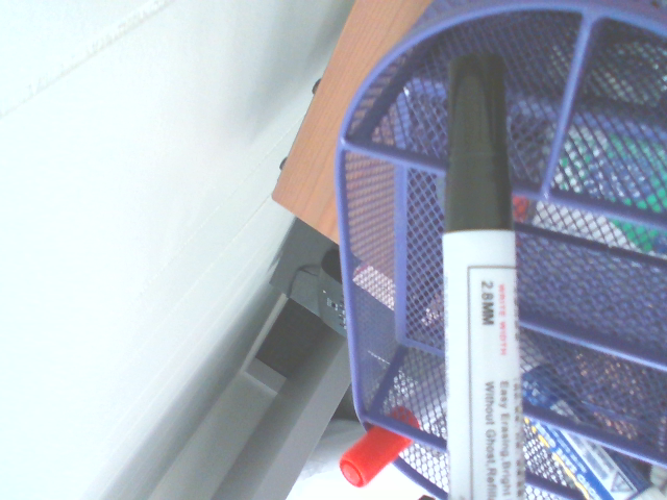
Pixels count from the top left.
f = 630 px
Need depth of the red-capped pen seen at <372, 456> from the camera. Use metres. 0.244 m
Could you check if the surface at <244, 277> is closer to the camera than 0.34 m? no
